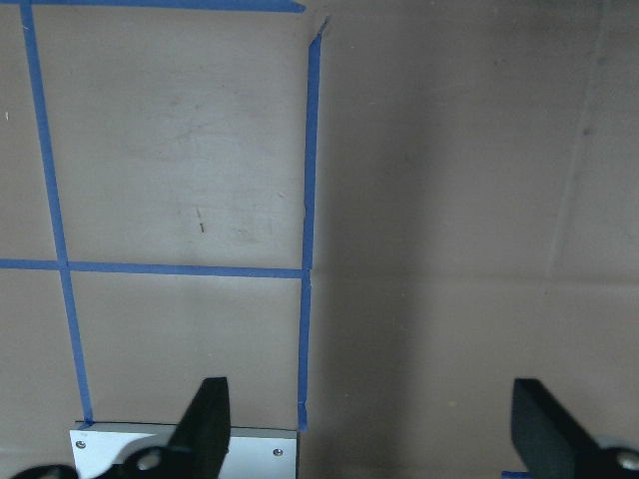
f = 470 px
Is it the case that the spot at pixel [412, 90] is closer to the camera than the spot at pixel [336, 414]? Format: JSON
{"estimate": true}
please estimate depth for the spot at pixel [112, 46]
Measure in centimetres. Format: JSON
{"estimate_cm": 39.1}
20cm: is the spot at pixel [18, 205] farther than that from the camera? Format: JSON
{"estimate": true}
